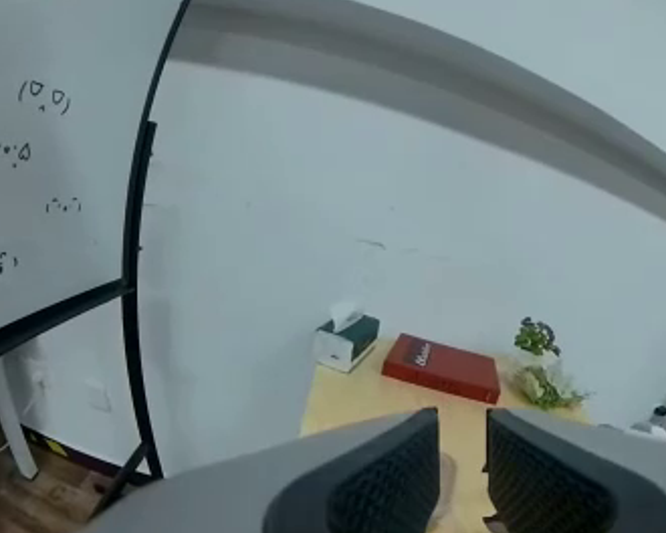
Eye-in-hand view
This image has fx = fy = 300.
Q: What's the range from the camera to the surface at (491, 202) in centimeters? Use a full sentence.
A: From where the picture was taken, the surface at (491, 202) is about 71.8 centimeters away.
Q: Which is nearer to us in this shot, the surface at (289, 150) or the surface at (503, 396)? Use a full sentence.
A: Between the surface at (289, 150) and the surface at (503, 396), the one closer to the camera is the surface at (503, 396).
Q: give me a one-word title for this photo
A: workspace
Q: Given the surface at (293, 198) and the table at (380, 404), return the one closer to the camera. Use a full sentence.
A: Of the surface at (293, 198) and the table at (380, 404), the lower depth value goes to the table at (380, 404).
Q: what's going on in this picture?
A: a gripper is pointed at a light wooden table against a white wall, with a tissue box, a thick red book and some greenery on it, and a whiteboard with doodled faces off to the left.
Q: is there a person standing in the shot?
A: no, nobody's in view
